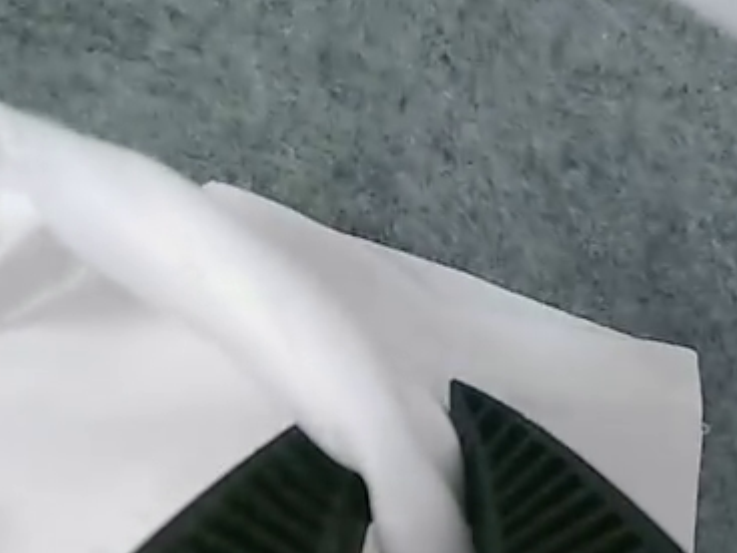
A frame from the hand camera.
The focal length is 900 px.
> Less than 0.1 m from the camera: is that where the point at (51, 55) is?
nope
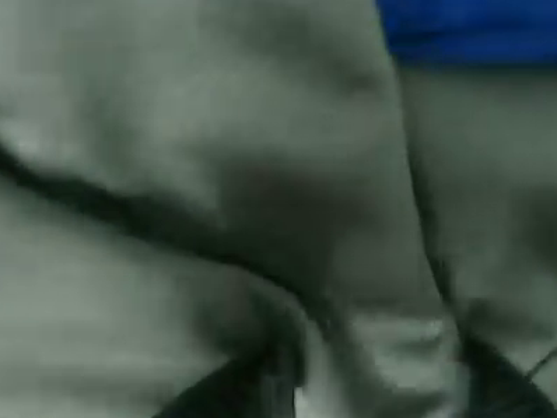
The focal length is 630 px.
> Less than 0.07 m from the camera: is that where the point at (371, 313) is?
nope
